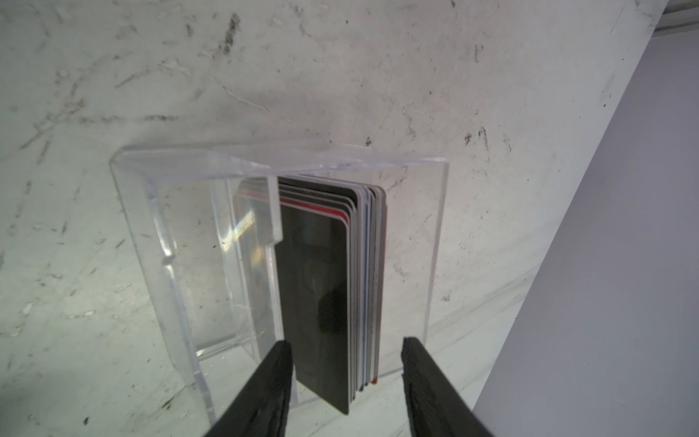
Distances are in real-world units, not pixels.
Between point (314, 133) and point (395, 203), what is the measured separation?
76mm

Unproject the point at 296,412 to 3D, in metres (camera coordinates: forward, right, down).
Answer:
(0.191, -0.038, 0.144)

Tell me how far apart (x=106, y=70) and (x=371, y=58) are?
0.116 meters

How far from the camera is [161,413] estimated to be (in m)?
0.136

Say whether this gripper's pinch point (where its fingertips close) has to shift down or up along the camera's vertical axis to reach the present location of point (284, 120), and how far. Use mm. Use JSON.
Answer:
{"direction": "up", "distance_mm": 94}

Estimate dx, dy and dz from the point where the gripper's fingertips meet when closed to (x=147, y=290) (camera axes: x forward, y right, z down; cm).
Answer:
(2.0, -9.3, -1.7)

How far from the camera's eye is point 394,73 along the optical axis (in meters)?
0.145

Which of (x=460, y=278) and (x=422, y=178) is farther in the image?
(x=460, y=278)

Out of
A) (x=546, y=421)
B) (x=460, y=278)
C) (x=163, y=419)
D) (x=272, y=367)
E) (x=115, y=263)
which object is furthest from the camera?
(x=546, y=421)

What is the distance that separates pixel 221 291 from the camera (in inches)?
5.22

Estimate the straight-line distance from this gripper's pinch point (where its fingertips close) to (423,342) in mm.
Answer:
191

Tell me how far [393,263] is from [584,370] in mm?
375

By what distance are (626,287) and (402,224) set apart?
372mm

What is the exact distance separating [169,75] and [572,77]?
1.109 feet

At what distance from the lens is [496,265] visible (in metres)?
0.281

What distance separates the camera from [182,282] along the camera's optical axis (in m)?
0.121

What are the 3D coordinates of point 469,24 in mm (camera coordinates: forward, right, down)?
(162, 83, -117)

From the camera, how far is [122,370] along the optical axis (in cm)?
12.0

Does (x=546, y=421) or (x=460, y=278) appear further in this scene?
(x=546, y=421)

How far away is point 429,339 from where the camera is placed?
25.5cm

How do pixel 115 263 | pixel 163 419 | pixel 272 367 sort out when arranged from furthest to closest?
pixel 163 419, pixel 115 263, pixel 272 367

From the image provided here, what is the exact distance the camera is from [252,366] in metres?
0.156

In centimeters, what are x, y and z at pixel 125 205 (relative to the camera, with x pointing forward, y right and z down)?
(10.2, -9.1, -0.3)

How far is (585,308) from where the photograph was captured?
353 millimetres

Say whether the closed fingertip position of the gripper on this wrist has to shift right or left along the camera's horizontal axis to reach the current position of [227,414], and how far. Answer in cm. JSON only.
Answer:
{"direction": "left", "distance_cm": 3.1}

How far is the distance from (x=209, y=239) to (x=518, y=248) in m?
0.328

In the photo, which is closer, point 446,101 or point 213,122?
point 213,122
